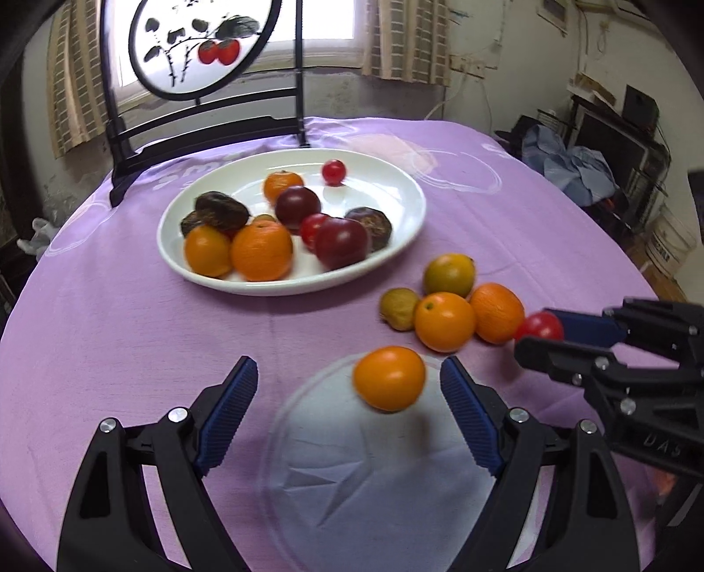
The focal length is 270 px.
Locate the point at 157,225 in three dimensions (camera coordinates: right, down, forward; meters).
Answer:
(-0.222, -0.075, 0.252)

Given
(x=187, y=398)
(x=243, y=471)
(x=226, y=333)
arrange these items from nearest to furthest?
1. (x=243, y=471)
2. (x=187, y=398)
3. (x=226, y=333)

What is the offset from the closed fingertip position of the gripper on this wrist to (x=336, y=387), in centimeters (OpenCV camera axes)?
(-0.6, 2.2, 1.9)

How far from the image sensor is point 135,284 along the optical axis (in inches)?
7.57

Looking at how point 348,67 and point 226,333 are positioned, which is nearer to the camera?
point 226,333

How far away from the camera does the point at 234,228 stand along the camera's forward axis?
175mm

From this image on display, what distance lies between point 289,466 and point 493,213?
0.324 metres

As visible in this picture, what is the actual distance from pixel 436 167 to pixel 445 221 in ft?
0.460

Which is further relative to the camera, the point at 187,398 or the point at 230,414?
the point at 187,398

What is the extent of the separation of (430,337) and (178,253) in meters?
0.203

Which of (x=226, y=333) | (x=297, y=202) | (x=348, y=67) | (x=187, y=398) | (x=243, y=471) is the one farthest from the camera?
(x=348, y=67)

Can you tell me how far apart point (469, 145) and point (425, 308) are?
0.447m

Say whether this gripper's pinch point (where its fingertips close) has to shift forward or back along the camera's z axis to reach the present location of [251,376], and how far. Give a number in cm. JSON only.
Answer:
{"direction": "back", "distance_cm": 2.4}

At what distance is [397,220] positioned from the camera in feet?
0.805

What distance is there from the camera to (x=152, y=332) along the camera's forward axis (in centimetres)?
16.3

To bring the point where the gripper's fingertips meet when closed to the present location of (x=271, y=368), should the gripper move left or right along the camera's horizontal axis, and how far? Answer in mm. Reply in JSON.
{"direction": "left", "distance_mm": 46}

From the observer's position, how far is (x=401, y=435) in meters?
0.131

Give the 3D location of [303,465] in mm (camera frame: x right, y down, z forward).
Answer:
(-23, 91, 118)

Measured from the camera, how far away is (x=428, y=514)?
0.098 metres

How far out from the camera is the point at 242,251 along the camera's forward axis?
16.9 centimetres

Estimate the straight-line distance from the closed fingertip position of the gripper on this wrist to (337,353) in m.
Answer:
0.035

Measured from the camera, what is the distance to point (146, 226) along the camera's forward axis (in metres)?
0.250

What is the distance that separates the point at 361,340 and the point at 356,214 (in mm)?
102

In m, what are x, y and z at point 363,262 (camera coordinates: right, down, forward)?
(0.009, -0.016, 0.165)

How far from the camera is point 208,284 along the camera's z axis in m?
0.153

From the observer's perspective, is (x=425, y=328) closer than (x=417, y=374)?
No

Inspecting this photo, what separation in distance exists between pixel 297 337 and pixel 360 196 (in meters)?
0.182
